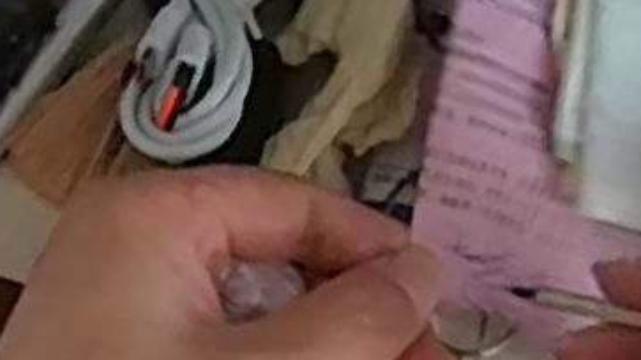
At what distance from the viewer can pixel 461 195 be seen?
0.294 m

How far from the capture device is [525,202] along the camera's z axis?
0.301 metres

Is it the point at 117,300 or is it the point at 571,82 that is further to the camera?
the point at 571,82

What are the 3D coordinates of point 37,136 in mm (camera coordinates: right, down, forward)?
(-74, -11, 334)

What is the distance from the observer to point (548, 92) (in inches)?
11.99

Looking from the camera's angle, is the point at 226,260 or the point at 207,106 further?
the point at 207,106

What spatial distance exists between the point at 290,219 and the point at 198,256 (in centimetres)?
2.6

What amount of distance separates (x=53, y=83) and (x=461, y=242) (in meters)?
0.115

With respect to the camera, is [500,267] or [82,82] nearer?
[500,267]

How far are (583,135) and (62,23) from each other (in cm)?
13.3

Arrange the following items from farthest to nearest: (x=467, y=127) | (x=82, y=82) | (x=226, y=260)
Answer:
(x=82, y=82) → (x=467, y=127) → (x=226, y=260)

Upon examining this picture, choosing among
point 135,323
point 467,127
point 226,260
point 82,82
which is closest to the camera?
point 135,323

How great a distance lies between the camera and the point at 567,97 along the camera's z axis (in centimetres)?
30.3

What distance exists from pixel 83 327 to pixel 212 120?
0.248ft

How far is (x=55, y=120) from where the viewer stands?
0.335 meters

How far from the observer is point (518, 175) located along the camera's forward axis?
30.0 cm

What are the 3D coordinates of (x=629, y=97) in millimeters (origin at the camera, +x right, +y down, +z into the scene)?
(72, -19, 312)

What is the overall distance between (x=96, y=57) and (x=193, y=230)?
3.71 inches

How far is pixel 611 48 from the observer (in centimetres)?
31.1

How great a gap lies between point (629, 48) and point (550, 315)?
0.070 metres

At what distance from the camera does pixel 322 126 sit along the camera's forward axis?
307mm

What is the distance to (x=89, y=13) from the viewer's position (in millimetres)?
330

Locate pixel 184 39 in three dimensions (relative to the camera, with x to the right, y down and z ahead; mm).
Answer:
(-32, -33, 301)
